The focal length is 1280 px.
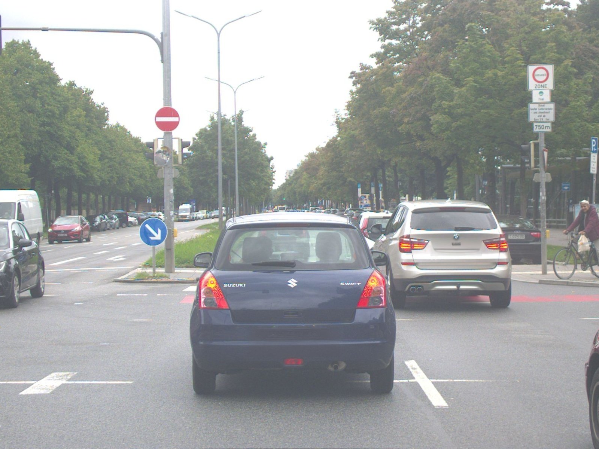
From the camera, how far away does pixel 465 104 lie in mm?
42229

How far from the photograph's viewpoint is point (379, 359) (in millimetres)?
9666

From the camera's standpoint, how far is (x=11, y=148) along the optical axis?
64.4 m

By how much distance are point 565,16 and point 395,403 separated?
3468 centimetres

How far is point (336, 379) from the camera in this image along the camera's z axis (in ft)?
32.0

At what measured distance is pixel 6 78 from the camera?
240ft

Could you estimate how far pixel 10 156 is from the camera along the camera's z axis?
2562 inches

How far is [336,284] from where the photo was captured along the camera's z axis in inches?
385

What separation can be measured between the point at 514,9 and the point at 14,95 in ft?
121

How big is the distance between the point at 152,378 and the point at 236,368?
7.33 feet

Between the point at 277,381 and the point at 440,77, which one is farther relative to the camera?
the point at 440,77

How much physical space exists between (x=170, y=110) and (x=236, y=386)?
20.2m

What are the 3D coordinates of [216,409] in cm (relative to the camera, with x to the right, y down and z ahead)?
(-64, 141, 989)

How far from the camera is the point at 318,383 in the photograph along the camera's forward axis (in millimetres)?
9627

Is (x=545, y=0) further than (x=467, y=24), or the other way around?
(x=467, y=24)

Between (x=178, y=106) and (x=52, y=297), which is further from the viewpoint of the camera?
(x=178, y=106)

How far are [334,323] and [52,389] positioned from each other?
2.87 metres

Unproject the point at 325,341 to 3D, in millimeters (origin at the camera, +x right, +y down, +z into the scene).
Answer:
(198, 870, 9641)

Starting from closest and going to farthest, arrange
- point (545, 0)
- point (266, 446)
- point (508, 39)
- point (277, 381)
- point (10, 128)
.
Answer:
point (266, 446), point (277, 381), point (545, 0), point (508, 39), point (10, 128)

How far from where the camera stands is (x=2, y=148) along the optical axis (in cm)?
6381

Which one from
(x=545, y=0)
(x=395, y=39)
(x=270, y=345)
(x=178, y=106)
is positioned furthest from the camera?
(x=395, y=39)

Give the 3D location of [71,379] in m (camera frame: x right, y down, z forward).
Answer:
(-2.09, 1.42, 11.75)

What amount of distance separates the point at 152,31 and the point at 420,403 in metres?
20.9
